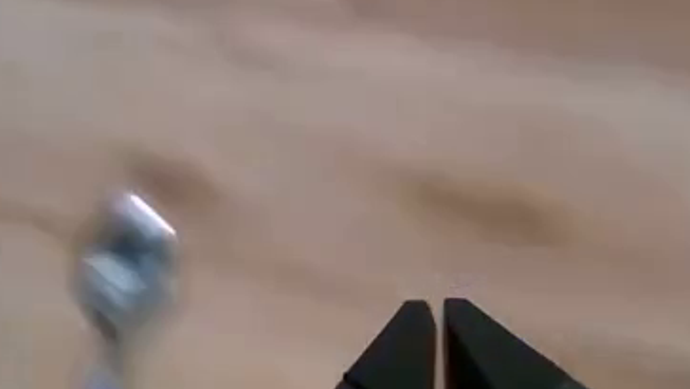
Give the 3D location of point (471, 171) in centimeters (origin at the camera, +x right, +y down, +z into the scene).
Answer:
(4.5, -0.8, 21.5)

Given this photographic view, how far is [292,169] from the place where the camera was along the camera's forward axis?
0.237 meters

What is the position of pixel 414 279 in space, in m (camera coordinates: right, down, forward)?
(0.026, 0.032, 0.227)

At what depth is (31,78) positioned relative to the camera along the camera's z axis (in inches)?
10.64

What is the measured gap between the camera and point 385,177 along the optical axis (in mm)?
225

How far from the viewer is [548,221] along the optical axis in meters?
0.208

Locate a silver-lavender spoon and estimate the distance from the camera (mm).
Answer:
[124,266], 268 mm

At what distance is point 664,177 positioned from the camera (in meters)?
0.194

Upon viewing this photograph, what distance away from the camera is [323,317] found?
0.792ft

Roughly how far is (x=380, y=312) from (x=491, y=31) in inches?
4.30

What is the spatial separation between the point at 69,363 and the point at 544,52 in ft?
0.803

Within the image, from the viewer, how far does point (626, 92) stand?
0.195 m

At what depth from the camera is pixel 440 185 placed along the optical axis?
0.219 meters

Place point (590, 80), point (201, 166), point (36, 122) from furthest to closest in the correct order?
1. point (36, 122)
2. point (201, 166)
3. point (590, 80)

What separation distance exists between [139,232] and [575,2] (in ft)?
0.625

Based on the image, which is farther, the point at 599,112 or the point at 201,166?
the point at 201,166

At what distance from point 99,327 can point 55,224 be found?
0.049 metres

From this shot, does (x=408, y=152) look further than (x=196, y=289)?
No
